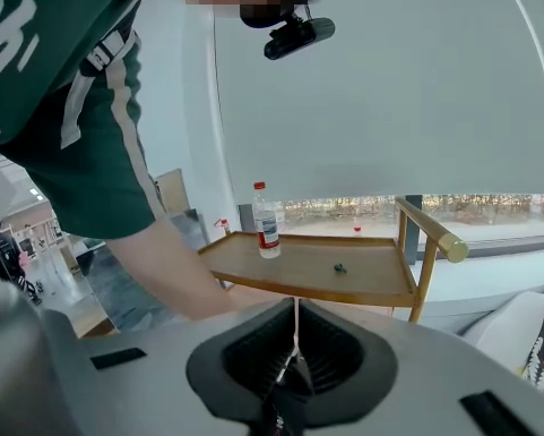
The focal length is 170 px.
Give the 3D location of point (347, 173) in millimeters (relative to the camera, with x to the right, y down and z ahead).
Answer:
(359, -211, 746)

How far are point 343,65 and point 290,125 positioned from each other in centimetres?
38.7

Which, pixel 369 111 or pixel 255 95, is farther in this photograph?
pixel 255 95

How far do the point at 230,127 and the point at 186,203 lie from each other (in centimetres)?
52.3

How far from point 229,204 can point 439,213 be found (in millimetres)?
1262

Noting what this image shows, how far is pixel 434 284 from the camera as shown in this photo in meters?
0.511

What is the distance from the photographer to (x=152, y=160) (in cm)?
105.6

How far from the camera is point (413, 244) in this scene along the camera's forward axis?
65.0cm

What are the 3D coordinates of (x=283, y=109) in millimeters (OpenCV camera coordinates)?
(47, -551, 772)

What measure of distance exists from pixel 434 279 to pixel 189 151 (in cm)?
137.8

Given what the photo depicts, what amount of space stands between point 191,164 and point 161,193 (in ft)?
1.090

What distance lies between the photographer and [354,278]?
40.7cm

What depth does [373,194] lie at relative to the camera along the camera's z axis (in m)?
0.717

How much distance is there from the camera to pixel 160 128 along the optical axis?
92.2 cm

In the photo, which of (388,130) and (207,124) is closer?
(388,130)

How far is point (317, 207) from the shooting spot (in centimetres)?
100.1

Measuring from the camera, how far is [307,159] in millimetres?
813

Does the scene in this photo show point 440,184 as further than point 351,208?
No

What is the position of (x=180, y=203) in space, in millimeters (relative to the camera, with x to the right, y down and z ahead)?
(-562, -86, 996)

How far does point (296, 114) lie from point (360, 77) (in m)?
0.347

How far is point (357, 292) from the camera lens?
34.0cm

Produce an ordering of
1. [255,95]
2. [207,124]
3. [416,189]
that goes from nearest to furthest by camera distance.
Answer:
1. [416,189]
2. [255,95]
3. [207,124]

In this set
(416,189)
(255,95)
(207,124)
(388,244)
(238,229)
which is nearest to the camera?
(388,244)
